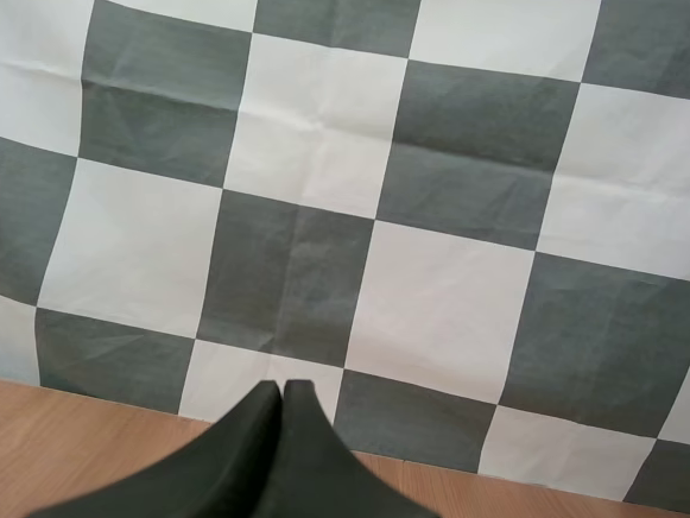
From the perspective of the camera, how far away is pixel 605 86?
0.416 meters

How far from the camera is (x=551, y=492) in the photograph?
1.504 feet

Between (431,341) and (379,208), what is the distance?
141mm

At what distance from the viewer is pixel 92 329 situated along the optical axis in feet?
1.486

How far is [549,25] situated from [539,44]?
0.018 meters

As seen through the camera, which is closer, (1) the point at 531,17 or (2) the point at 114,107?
(1) the point at 531,17

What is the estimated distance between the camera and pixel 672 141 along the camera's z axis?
0.415 metres

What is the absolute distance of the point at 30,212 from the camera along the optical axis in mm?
454

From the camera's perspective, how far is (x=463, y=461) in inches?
18.24

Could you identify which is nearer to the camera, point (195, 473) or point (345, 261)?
point (195, 473)

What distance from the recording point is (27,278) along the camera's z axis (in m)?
0.451

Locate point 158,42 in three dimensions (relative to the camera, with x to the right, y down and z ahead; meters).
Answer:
(-0.184, -0.213, 0.453)

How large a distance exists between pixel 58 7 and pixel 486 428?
0.590m

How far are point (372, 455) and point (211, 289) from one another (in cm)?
23.4

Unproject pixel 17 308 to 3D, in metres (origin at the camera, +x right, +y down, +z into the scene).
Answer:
(-0.331, 0.050, 0.452)

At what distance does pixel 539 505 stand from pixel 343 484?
0.461 metres

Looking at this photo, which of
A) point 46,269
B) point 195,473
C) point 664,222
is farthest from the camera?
point 46,269

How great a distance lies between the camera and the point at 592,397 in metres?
0.441

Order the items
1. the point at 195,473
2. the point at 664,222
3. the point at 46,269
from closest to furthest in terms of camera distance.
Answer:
the point at 195,473 → the point at 664,222 → the point at 46,269

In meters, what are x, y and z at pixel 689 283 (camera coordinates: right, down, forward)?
(0.313, 0.022, 0.420)

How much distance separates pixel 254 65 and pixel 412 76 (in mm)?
154

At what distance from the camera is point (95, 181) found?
1.507ft
